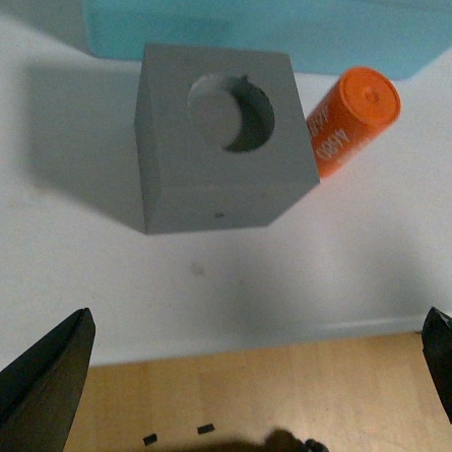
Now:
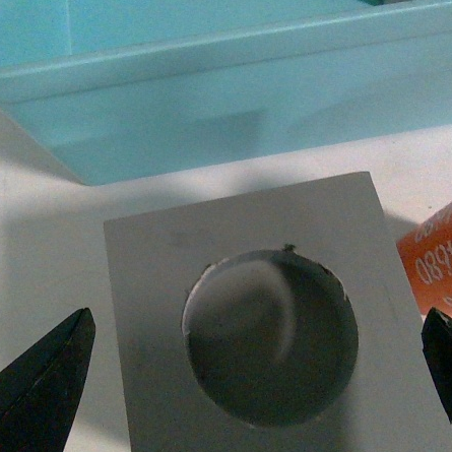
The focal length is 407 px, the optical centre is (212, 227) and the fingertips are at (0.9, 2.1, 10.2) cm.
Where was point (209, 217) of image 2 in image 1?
[204, 54]
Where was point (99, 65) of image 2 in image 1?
out of view
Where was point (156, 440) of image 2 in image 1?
[171, 144]
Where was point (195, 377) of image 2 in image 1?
[192, 123]
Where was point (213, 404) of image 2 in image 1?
[201, 137]
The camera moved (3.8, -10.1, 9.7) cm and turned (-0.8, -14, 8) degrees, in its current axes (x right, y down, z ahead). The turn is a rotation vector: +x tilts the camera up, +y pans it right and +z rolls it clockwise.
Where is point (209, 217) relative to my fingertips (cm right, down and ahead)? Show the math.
Match in image 1: (204, 54)
Lens distortion: small
With the camera's turn undone = (204, 54) rotated by (0.8, 14, -8) degrees = (280, 40)
Parallax in y = 40 - 217 = -177 px
Pixels from centre = 40 - 227 = -187 px
Depth = (focal length * move down - pixels from centre * move ahead) / parallax = (407 * (-10.1) - (-187) * 9.7) / (-177) = (-4110.7 - (-1813.9)) / (-177) = -2296.8 / (-177) = 13.0 cm
Right of the camera = (x - centre x) * depth / focal length = (209 - 212) * 13.0 / 407 = -0.1 cm
Down from the camera = (y - centre y) * depth / focal length = (217 - 227) * 13.0 / 407 = -0.3 cm
From the fingertips = (right, down, depth) - fingertips = (-0.1, -0.3, 13.0) - (0.9, 2.1, 10.2) = (-1.0, -2.4, 2.8) cm
Would the fingertips close on that exact spot? no
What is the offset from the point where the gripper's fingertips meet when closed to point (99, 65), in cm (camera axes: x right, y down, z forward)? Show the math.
Match in image 1: out of view, so can't triangulate
Depth ≈ 12.1 cm
Right of the camera = (x - centre x) * depth / focal length = (99 - 212) * 12.1 / 407 = -3.4 cm
Down from the camera = (y - centre y) * depth / focal length = (65 - 227) * 12.1 / 407 = -4.8 cm
From the fingertips = (right, down, depth) - fingertips = (-3.4, -4.8, 12.1) - (0.9, 2.1, 10.2) = (-4.3, -6.9, 1.9) cm
Would the fingertips close on that exact spot? no
